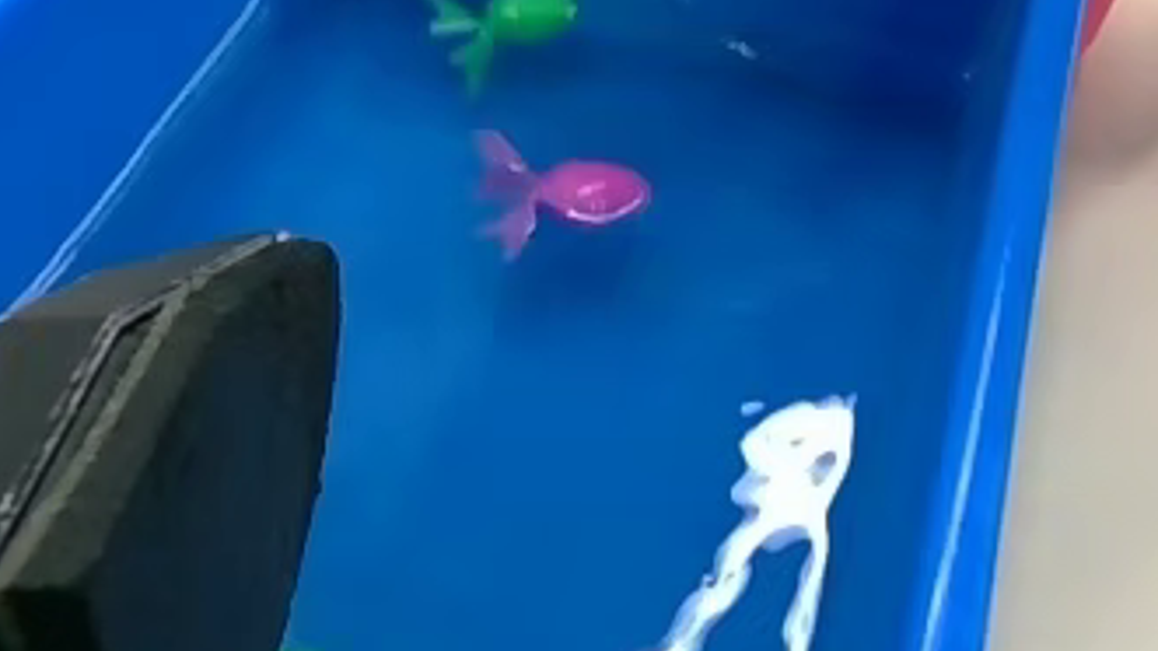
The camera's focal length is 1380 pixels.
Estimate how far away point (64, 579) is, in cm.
5.6
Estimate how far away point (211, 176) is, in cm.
27.2
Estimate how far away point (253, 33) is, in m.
0.297
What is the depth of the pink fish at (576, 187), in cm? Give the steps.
Physical size: about 3.3 cm
Edge pixels: (481, 195), (645, 182)
Size in the image = sqrt((645 - 481)^2 + (195 - 182)^2) = 165 px
Depth = focal length * physical size / size in the image = 1380 * 3.3 / 165 = 27.6 cm
